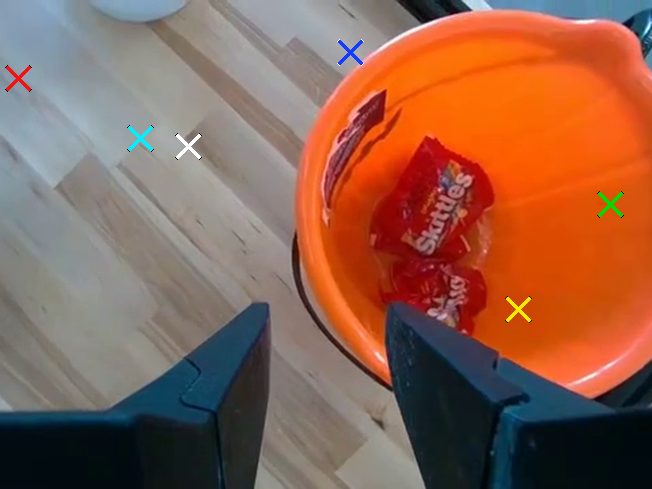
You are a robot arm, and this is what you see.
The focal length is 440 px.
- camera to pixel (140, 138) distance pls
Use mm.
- 312 millimetres
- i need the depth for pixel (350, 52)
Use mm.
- 324 millimetres
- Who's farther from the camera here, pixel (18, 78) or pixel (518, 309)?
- pixel (18, 78)
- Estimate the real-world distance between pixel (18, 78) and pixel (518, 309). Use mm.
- 380 millimetres
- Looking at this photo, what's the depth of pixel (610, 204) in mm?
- 224 millimetres
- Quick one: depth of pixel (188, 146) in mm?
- 314 millimetres
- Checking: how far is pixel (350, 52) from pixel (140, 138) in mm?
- 167 millimetres
